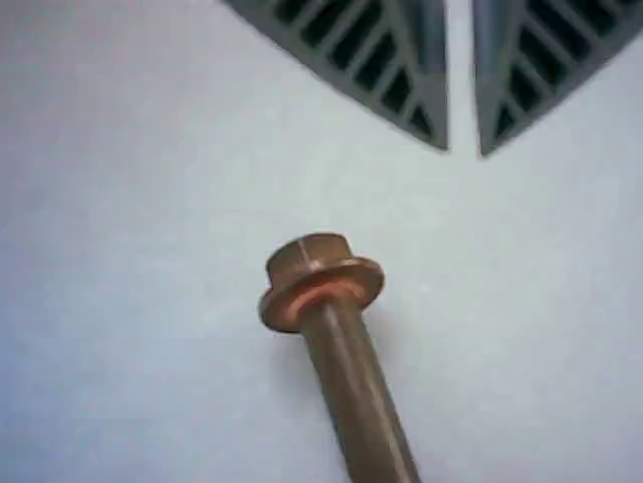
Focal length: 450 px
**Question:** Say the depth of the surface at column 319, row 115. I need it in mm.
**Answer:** 174 millimetres.

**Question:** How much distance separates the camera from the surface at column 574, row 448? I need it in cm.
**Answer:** 25.4 centimetres.

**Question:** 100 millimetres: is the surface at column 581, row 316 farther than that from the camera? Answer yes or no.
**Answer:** Yes.

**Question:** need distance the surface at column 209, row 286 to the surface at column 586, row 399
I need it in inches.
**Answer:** 7.9 inches.

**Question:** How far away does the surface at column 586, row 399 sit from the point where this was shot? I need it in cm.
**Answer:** 23.5 centimetres.

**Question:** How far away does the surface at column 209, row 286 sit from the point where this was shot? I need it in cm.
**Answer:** 21.0 centimetres.

